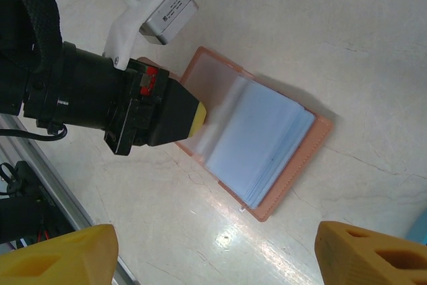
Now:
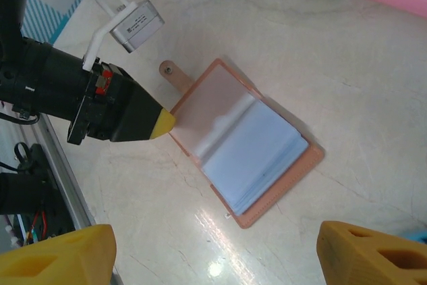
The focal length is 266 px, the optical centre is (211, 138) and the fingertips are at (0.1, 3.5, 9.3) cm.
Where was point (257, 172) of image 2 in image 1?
[264, 158]
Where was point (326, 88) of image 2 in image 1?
[328, 56]
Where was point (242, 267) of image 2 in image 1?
[266, 259]
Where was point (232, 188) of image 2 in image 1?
[241, 180]
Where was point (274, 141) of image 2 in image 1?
[278, 123]
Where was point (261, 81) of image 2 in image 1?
[254, 59]
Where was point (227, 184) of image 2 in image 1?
[235, 176]
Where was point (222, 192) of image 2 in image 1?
[231, 187]
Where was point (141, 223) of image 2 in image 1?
[151, 228]
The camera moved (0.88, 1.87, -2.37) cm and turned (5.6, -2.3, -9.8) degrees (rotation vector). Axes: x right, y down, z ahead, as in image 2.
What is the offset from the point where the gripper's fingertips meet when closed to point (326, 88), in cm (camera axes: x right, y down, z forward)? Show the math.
In image 1: (328, 56)
Lens distortion: small
Corrected for the turn = (328, 56) rotated by (-5.6, 2.3, 9.8) degrees = (348, 104)
Disparity in x = 348 - 326 = 22 px
Pixels from centre = 348 - 211 = 137 px
Depth = (focal length × move right - pixels from centre × move ahead) / disparity = (266 × 0.88 - 137 × (-2.37)) / 22 = (234.08 - (-324.69)) / 22 = 558.77 / 22 = 25.4 cm
Right of the camera = (x - centre x) × depth / focal length = (326 - 211) × 25.4 / 266 = 11.0 cm
Down from the camera = (y - centre y) × depth / focal length = (88 - 138) × 25.4 / 266 = -4.8 cm
From the fingertips = (right, down, depth) - fingertips = (11.0, -4.8, 25.4) - (0.1, 3.5, 9.3) = (10.9, -8.3, 16.1) cm
Is that point where the fingertips would close? no
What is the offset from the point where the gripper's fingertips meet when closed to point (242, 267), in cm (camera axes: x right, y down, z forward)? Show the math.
In image 1: (266, 259)
Lens distortion: small
Corrected for the turn = (266, 259) rotated by (-5.6, 2.3, 9.8) degrees = (255, 302)
Disparity in y = 302 - 267 = 35 px
Pixels from centre = 302 - 138 = 164 px
Depth = (focal length × move down - pixels from centre × move ahead) / disparity = (266 × 1.87 - 164 × (-2.37)) / 35 = (497.42 - (-388.68)) / 35 = 886.1 / 35 = 25.3 cm
Right of the camera = (x - centre x) × depth / focal length = (242 - 211) × 25.3 / 266 = 2.9 cm
Down from the camera = (y - centre y) × depth / focal length = (267 - 138) × 25.3 / 266 = 12.3 cm
From the fingertips = (right, down, depth) - fingertips = (2.9, 12.3, 25.3) - (0.1, 3.5, 9.3) = (2.8, 8.8, 16.0) cm
Is that point where the fingertips would close? no
